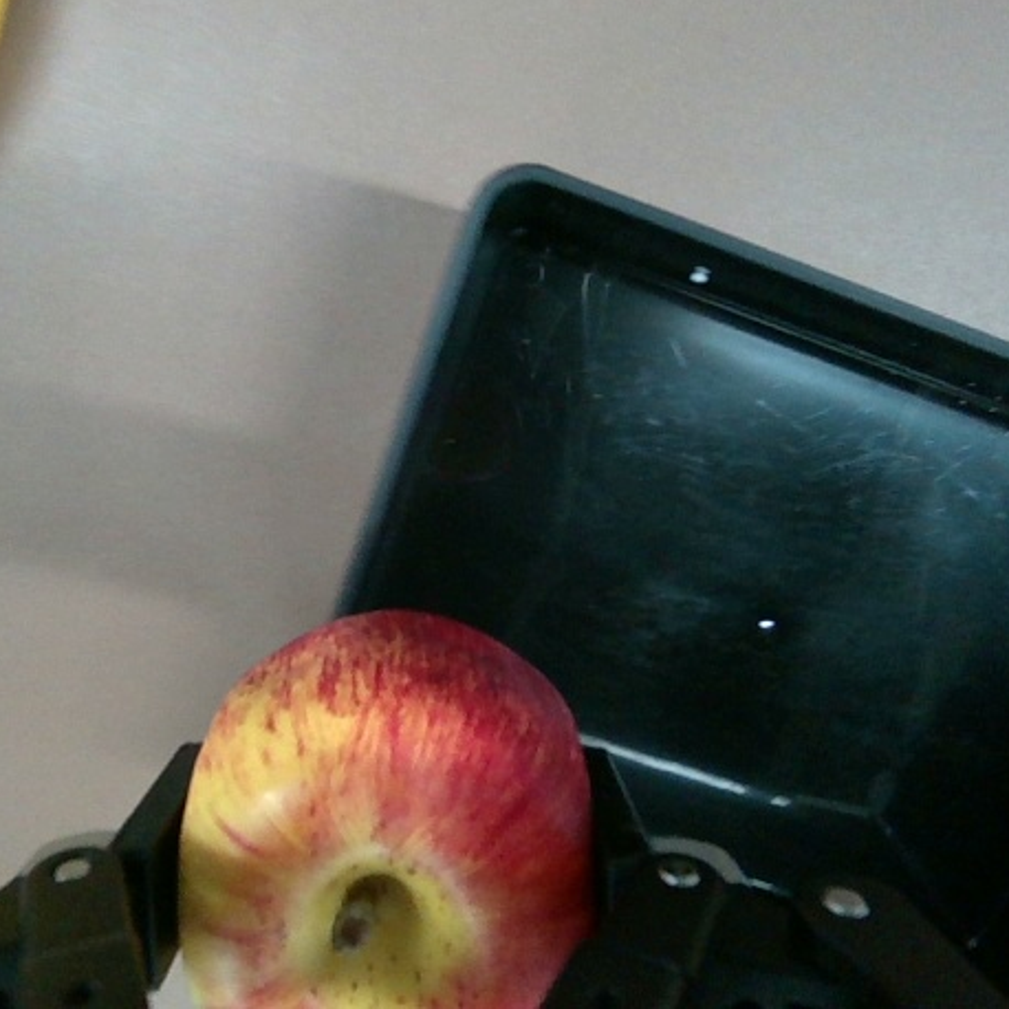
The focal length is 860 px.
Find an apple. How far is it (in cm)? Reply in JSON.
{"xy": [386, 811], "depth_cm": 12.2}
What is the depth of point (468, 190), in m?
0.298
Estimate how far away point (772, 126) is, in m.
0.289
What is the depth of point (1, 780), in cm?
36.7
